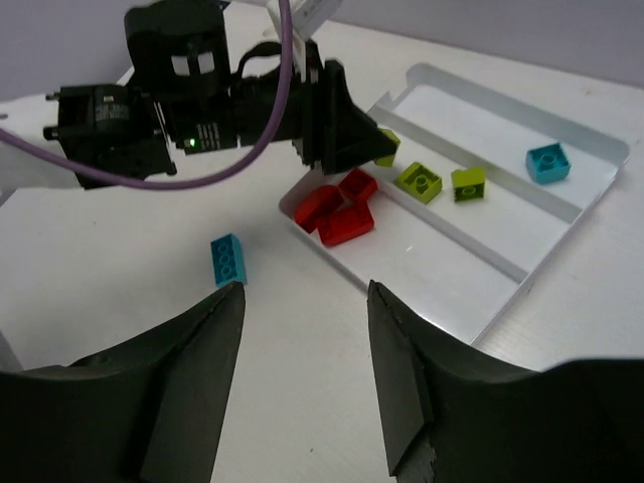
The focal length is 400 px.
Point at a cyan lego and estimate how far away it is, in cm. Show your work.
Location: (228, 267)
Edge pixels: (213, 262), (242, 258)
Size in pixels = √((242 − 213)² + (262 − 258)²) = 29 px
Physical size ≈ 3.7 cm
Depth = focal length × physical size / size in pixels = 400 × 3.7 / 29 = 51.0 cm
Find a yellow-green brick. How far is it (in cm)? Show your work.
Location: (417, 180)
Edge pixels: (403, 171), (437, 193)
Size in pixels = √((437 − 403)² + (193 − 171)²) = 40 px
Physical size ≈ 4.5 cm
Depth = focal length × physical size / size in pixels = 400 × 4.5 / 40 = 45.0 cm
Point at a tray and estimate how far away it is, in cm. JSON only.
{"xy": [459, 261], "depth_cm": 40.4}
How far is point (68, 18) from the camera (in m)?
0.72
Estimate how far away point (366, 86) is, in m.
0.56
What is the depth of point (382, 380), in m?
0.11
